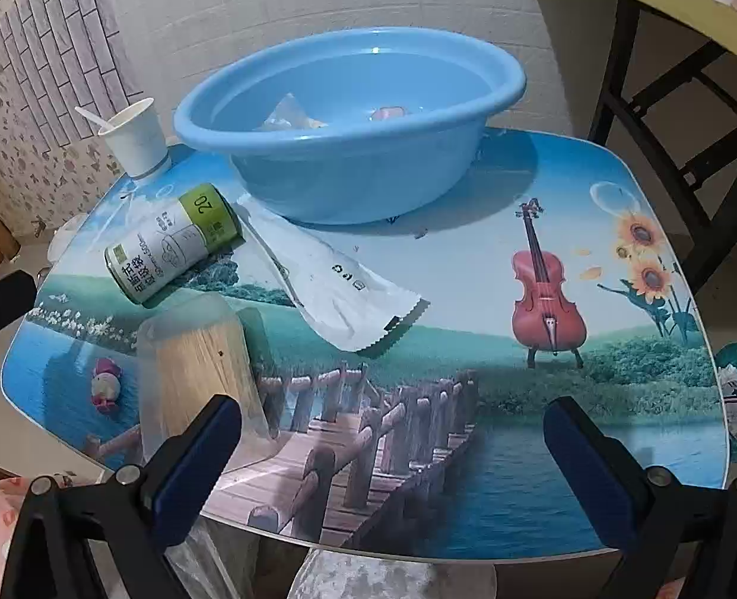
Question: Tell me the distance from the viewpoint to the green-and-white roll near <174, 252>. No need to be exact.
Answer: 22 cm

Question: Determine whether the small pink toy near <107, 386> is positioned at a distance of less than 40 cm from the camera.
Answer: yes

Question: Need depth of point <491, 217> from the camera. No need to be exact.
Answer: 24 cm

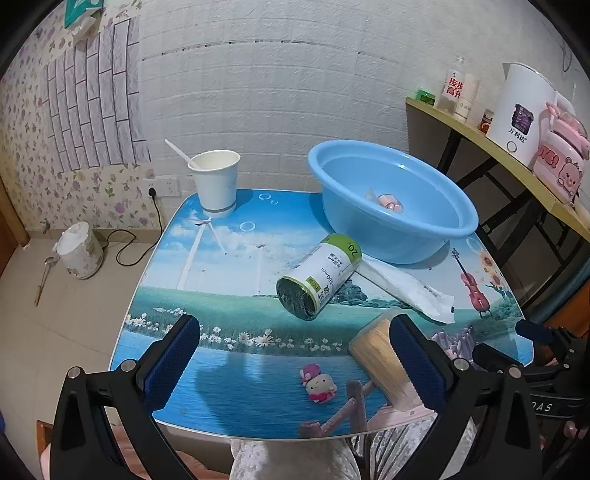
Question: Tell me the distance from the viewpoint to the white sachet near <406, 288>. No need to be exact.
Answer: 24 cm

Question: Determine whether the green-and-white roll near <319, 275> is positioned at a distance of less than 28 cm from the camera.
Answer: yes

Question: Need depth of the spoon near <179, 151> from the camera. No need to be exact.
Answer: 25 cm

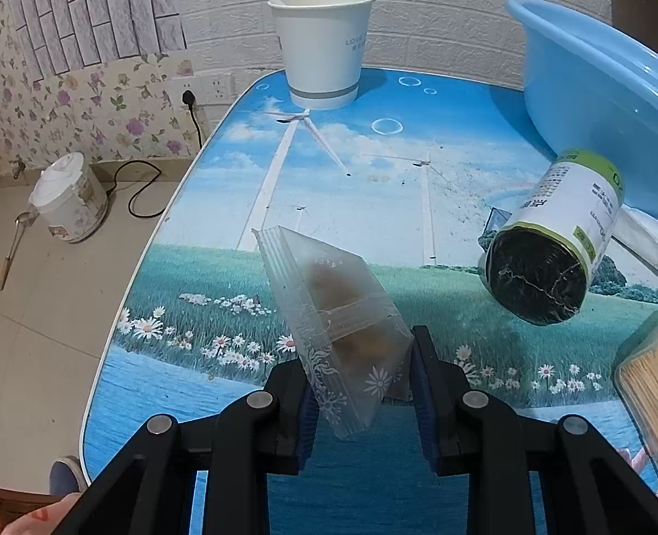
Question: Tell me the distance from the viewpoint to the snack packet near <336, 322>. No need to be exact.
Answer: 9 cm

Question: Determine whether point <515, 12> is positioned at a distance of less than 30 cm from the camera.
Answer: yes

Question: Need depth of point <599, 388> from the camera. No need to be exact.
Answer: 11 cm

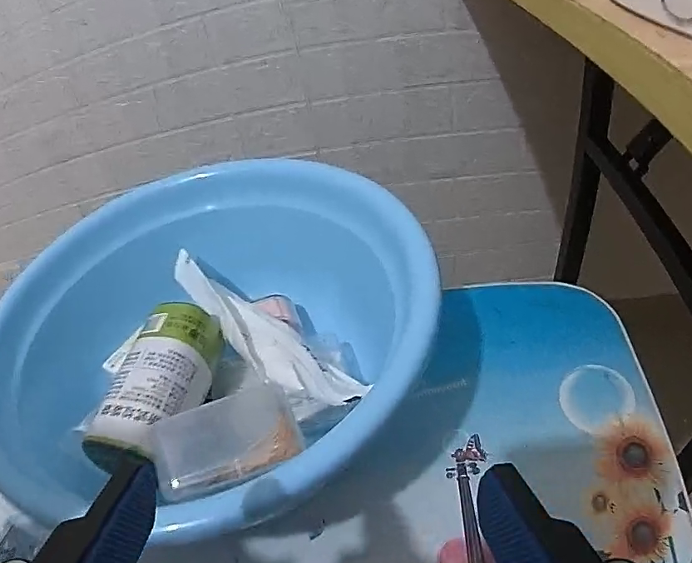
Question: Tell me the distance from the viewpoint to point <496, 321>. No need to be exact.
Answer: 33 cm

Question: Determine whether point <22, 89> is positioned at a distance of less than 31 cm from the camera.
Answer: no

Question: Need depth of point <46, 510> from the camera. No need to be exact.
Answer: 15 cm

